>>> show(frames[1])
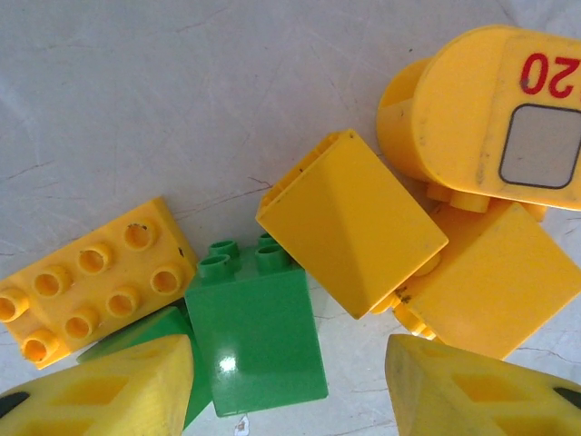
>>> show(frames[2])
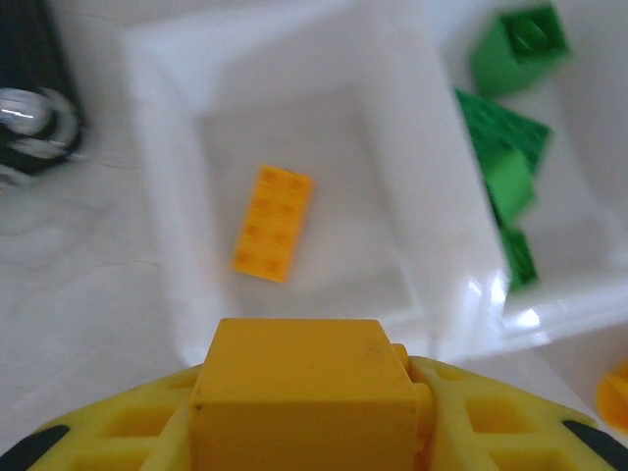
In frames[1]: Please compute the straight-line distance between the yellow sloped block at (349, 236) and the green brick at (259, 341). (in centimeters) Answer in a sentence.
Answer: Between the yellow sloped block at (349, 236) and the green brick at (259, 341), the distance is 3.6 cm.
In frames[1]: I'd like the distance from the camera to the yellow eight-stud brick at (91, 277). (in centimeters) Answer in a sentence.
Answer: Relative to the camera, the yellow eight-stud brick at (91, 277) sits at a depth of 11.0 cm.
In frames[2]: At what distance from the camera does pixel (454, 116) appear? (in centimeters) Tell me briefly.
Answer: Pixel (454, 116) has a depth from the camera of 15.7 cm.
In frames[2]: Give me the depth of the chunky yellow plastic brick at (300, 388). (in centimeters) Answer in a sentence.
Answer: The chunky yellow plastic brick at (300, 388) appears at a camera distance of 6.2 cm.
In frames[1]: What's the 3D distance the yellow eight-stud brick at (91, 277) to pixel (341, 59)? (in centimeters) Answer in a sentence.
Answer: The Euclidean distance from the yellow eight-stud brick at (91, 277) to pixel (341, 59) measures 10.3 cm.
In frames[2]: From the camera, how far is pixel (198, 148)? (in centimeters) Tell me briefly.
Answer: The picture puts pixel (198, 148) at a depth of 23.6 cm.
